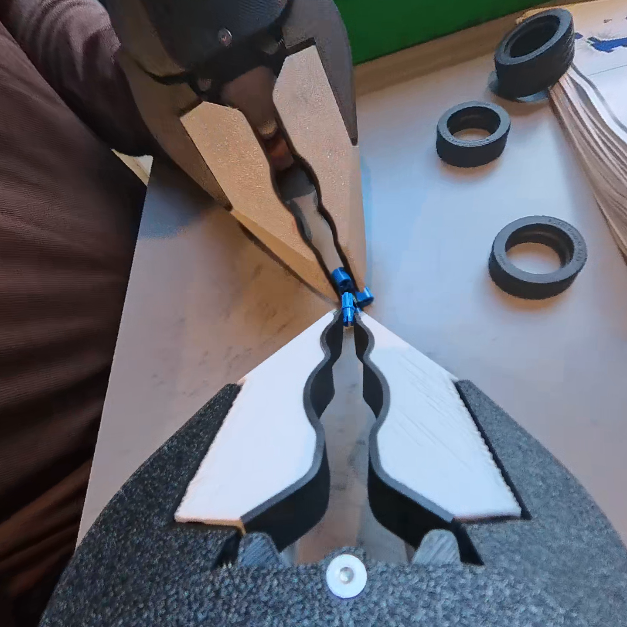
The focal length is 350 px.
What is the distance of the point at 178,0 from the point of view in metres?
0.16

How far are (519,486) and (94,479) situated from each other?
8.09 inches

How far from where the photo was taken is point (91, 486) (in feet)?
0.61

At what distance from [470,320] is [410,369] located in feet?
0.30

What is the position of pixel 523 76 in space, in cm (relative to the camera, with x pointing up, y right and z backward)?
(14.4, 13.2, -22.2)

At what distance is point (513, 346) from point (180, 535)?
15.7cm

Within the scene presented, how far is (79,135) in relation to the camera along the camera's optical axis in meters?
0.27

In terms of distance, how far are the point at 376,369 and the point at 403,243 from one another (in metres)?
0.13

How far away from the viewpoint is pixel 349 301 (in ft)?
0.53

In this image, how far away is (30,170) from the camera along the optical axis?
0.752 ft

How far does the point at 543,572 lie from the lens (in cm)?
4.8

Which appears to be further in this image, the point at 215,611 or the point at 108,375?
the point at 108,375

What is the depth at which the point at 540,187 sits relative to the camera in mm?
199

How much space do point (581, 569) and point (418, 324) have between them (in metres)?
0.14

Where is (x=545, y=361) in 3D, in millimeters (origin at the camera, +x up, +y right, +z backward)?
(-23, 108, -151)

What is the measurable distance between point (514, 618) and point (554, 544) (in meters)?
0.02

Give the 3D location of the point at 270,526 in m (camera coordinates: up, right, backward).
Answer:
(-0.040, -0.008, -0.062)

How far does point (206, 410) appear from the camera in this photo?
0.289 feet

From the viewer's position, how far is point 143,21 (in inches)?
6.27
